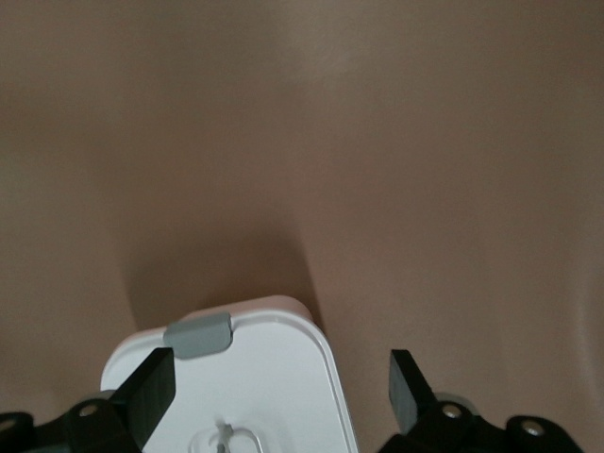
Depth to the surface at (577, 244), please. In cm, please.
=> roughly 46.1 centimeters
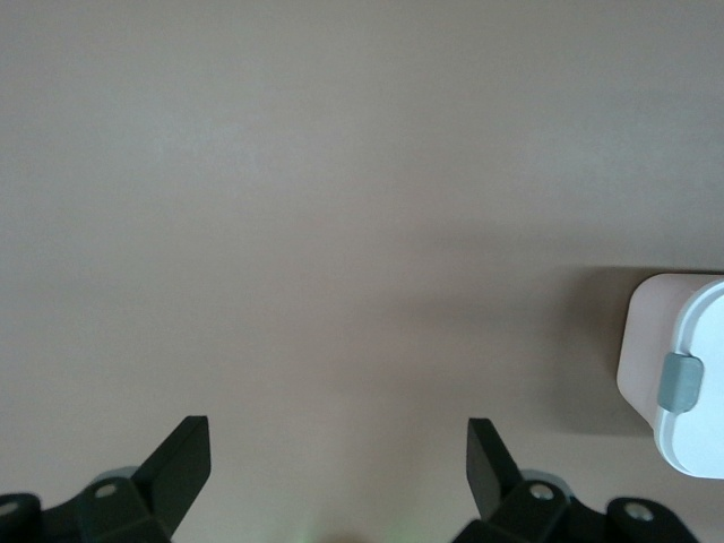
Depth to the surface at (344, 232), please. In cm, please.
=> roughly 59.2 centimeters
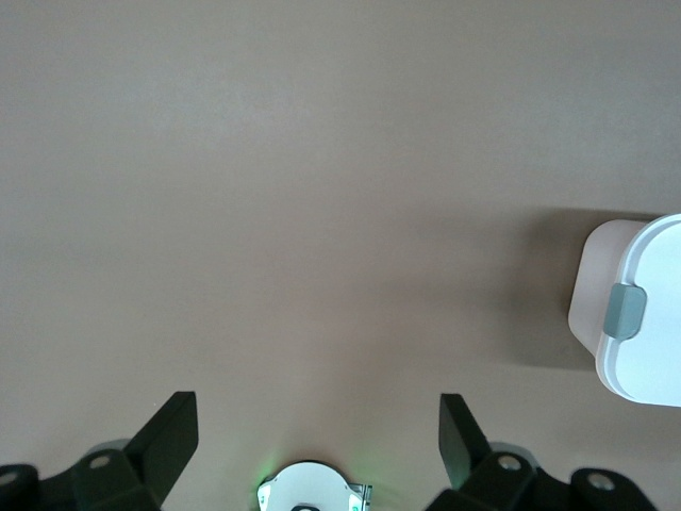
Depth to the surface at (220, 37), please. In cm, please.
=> roughly 56.1 centimeters
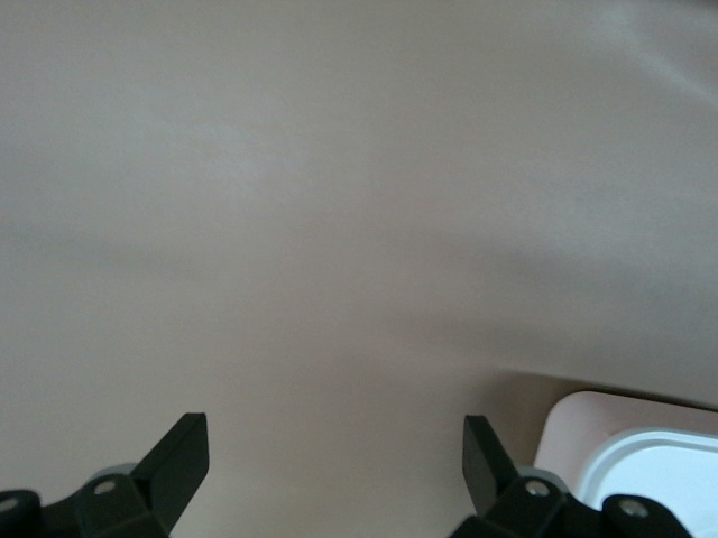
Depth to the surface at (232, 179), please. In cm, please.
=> roughly 47.7 centimeters
